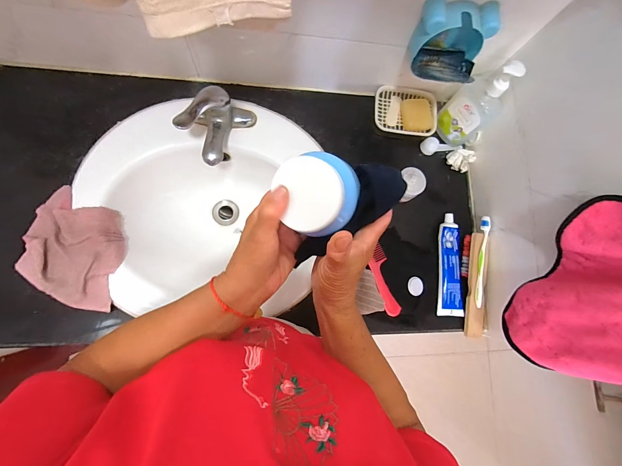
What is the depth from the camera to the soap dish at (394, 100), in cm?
61.6
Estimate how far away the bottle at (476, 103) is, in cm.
55.7
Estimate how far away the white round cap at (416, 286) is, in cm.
56.4
